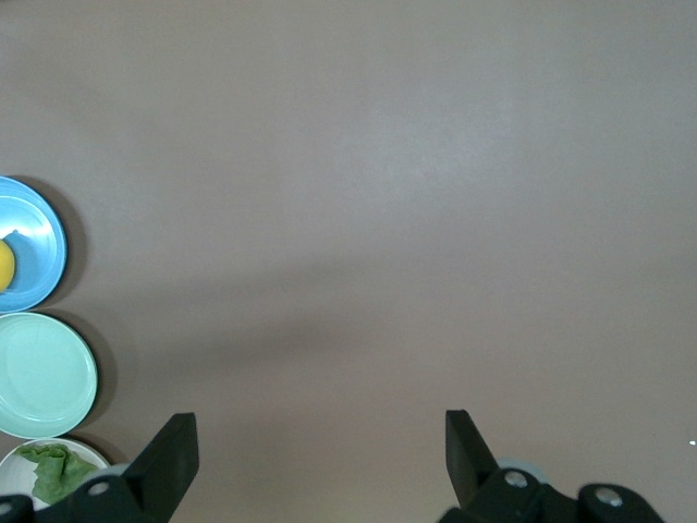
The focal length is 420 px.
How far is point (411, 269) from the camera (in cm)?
61.2
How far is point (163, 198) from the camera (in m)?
0.608
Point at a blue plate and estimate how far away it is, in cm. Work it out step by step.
Position in the image: (29, 226)
Endpoints: (33, 190), (33, 306)
Apparent span = 306 - 190 = 116 px
Actual span ≈ 17.1 cm
Distance = focal length · actual span / apparent span = 420 · 17.1 / 116 = 61.9 cm
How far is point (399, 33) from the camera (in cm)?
56.7
